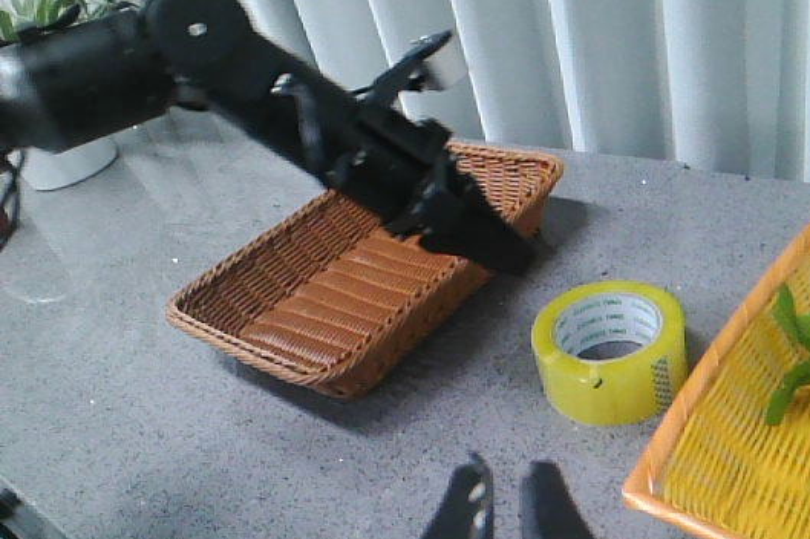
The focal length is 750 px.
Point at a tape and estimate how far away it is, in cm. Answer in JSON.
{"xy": [593, 320], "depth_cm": 59.5}
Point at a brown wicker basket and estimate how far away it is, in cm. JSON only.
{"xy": [325, 299], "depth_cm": 72.6}
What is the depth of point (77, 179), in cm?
118.0
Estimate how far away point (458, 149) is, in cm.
79.2
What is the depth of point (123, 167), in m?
1.192
